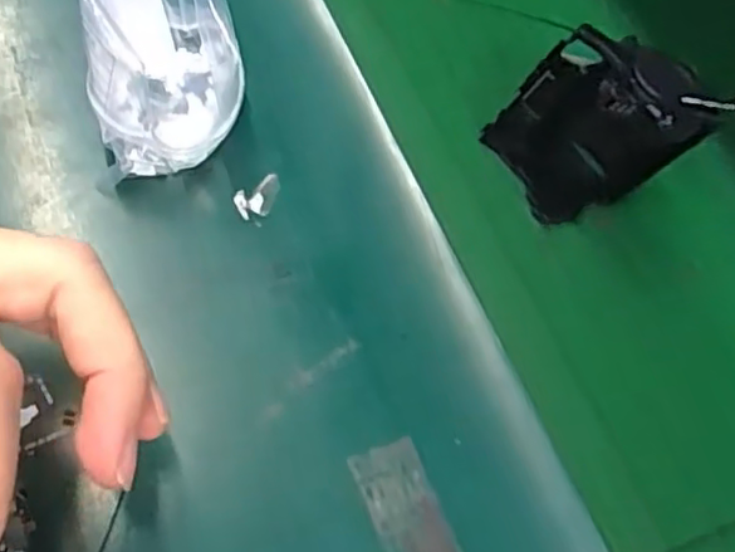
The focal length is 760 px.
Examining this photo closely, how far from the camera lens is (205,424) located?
0.261 m

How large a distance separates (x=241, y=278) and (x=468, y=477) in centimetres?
9.3

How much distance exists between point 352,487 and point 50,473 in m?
0.095

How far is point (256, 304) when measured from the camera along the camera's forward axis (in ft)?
0.895

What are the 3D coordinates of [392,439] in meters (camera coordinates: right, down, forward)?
(0.004, 0.050, 0.273)

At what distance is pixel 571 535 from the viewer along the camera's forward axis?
0.899ft

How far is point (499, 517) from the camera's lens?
0.895 feet

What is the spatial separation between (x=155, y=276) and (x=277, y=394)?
5.8 centimetres

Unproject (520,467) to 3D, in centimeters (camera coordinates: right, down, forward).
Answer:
(4.2, 5.6, 27.7)

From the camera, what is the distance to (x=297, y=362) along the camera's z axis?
0.272 m

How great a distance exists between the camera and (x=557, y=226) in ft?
1.073

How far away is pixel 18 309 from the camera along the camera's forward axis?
0.160 metres

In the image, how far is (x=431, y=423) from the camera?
277 millimetres

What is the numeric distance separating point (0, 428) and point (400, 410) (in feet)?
0.515

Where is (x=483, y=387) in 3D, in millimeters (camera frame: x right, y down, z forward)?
(33, 34, 282)

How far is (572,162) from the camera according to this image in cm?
34.4
